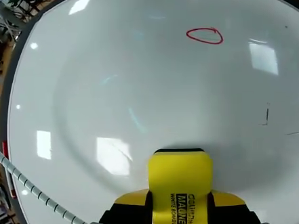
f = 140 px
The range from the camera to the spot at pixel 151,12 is 14.9cm.
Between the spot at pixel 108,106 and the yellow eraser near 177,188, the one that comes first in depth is the yellow eraser near 177,188.
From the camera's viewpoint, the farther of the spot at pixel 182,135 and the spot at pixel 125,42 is the spot at pixel 125,42.
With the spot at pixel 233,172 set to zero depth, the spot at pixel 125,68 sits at 3.4cm.
